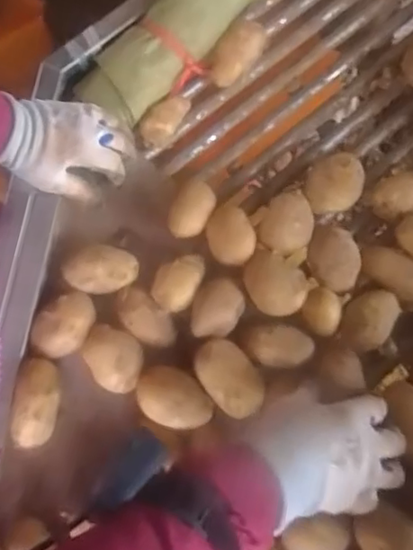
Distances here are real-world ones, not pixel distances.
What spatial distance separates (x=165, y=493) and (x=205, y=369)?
0.551 feet

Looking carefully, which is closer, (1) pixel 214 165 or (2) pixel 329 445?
(2) pixel 329 445

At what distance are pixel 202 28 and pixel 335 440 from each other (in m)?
0.44

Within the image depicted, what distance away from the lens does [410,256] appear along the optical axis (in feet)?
2.02

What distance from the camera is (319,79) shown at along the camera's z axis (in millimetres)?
680

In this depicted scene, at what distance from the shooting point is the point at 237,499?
0.43 m

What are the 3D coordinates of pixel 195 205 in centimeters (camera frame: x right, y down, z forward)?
(-1.2, -7.6, 61.9)

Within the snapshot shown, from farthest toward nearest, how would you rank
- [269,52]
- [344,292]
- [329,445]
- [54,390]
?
1. [269,52]
2. [344,292]
3. [54,390]
4. [329,445]

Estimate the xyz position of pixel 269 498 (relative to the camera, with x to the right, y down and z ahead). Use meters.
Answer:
(0.044, 0.159, 0.440)

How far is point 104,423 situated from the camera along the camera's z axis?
62.9 centimetres

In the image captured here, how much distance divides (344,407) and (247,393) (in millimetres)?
103

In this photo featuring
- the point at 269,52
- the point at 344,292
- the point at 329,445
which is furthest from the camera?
the point at 269,52

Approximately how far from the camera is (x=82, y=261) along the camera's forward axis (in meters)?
0.59

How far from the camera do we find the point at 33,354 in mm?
579

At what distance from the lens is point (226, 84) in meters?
0.65

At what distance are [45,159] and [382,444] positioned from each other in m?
0.41

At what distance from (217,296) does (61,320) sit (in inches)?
6.25

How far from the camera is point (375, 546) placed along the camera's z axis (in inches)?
21.43

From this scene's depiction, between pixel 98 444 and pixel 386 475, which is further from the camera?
pixel 98 444

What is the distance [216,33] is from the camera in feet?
2.06

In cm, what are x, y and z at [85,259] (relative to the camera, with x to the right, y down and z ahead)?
(-12.4, -1.7, 58.6)

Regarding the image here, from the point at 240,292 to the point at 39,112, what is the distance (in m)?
0.28
